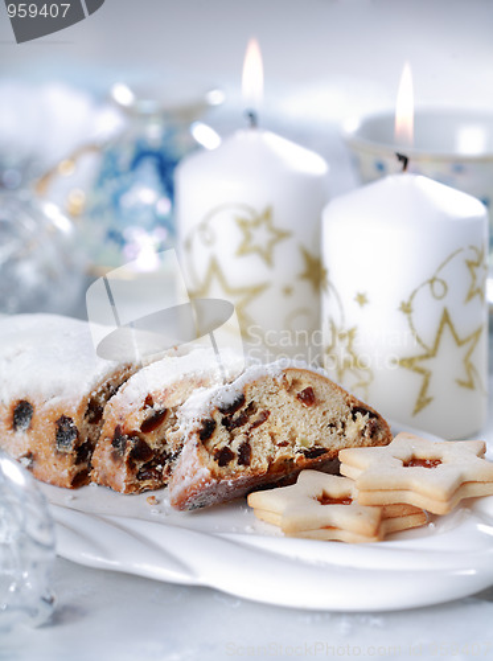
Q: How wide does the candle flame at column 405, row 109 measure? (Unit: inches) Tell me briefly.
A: Maybe 0.3 inches.
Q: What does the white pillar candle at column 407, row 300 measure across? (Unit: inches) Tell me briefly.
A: About 2.5 inches across.
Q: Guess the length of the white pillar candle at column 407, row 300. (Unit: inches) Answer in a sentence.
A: I'd say 3.9 inches.
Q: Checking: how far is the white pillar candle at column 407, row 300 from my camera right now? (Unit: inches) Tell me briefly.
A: Depth: 22.0 inches.
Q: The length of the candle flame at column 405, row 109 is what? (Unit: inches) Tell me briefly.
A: close to 1.3 inches
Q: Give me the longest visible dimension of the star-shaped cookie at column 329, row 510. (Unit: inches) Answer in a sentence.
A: It's about 2.3 inches long.
